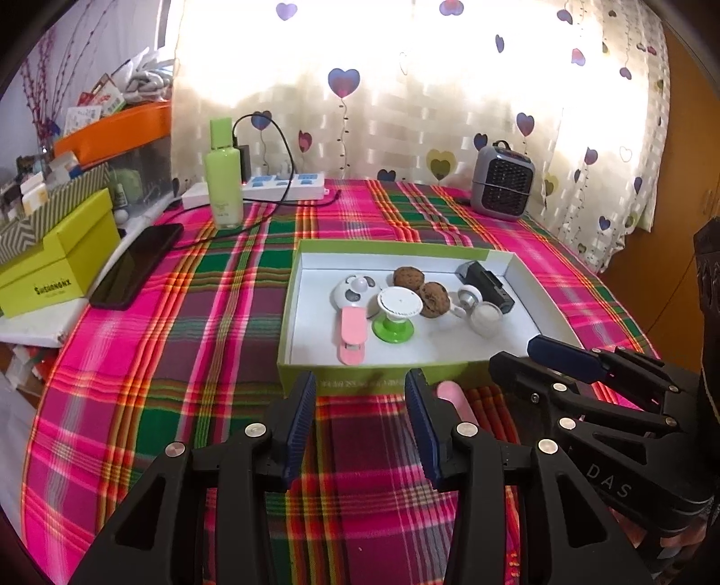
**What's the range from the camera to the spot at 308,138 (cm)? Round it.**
approx. 48 cm

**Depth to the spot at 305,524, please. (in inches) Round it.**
approx. 4 in

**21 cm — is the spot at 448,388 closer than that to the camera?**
yes

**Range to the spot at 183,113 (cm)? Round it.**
approx. 36 cm

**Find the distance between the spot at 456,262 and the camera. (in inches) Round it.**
approx. 11 in

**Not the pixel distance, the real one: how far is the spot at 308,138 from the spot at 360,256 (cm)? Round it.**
approx. 37 cm

